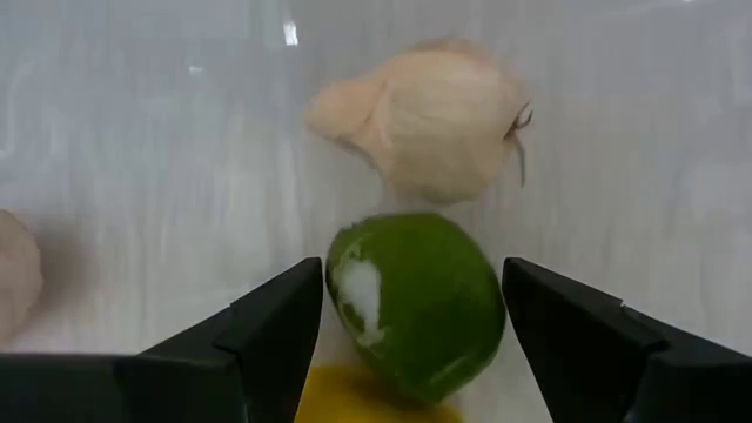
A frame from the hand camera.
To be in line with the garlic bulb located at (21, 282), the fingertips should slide 11.5 cm to the left.
